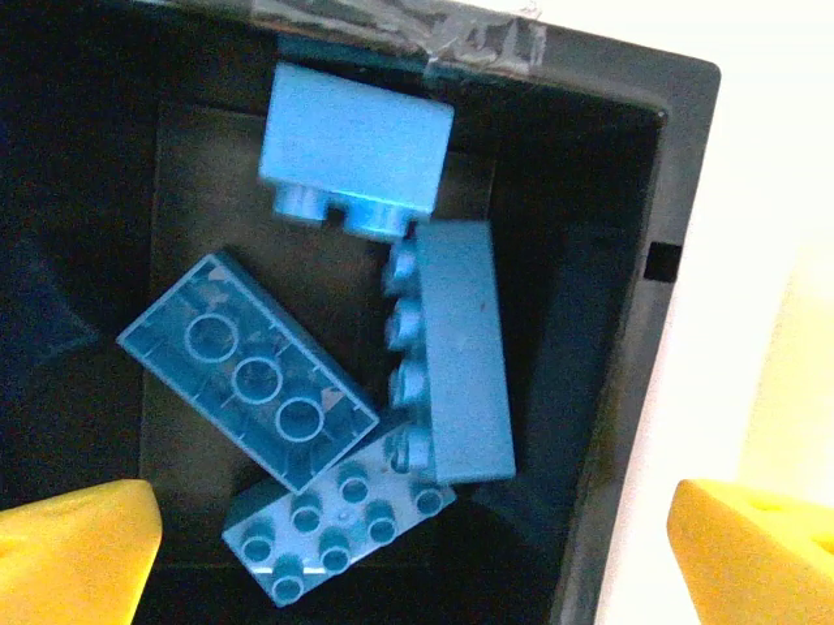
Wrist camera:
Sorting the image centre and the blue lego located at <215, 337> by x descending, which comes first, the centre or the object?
The centre.
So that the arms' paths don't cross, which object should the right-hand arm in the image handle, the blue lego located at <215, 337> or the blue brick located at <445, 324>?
The blue brick.
